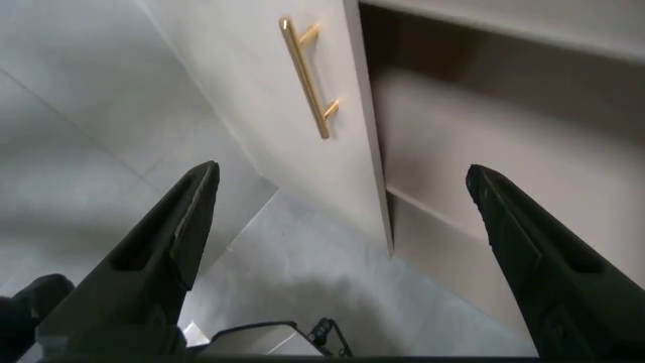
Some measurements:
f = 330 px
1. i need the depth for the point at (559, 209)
Close to 42.5 cm.
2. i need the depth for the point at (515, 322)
Close to 64.1 cm.
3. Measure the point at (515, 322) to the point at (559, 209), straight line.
My estimate is 33.0 cm.
